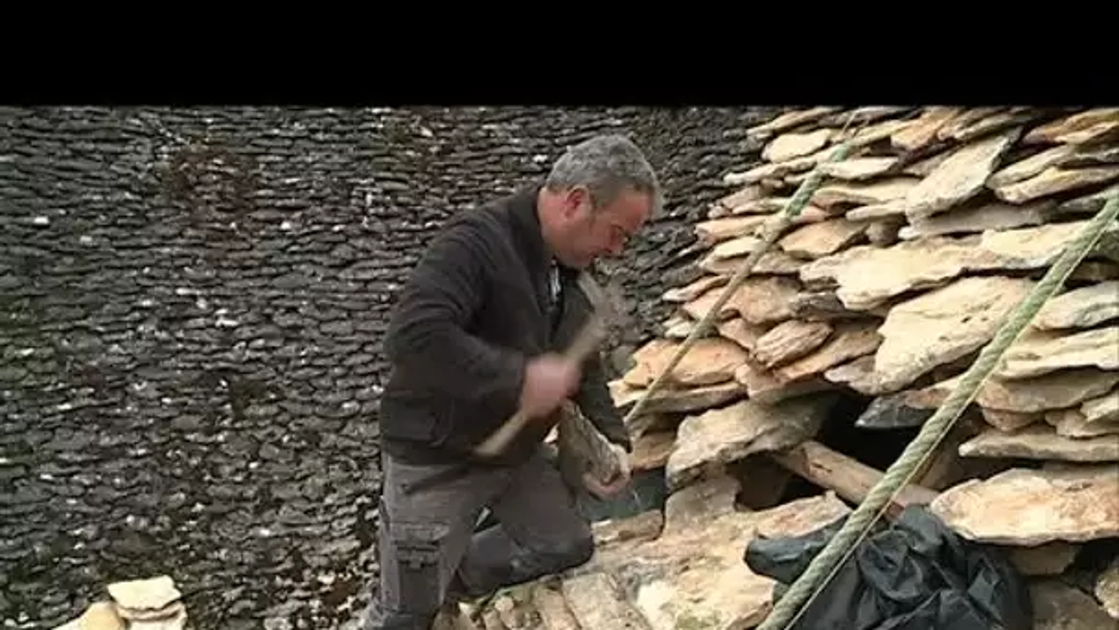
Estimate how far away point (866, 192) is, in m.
4.53
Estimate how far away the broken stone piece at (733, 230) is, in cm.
552.7
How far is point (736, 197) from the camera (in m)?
5.72
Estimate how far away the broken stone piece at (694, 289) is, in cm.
529.7
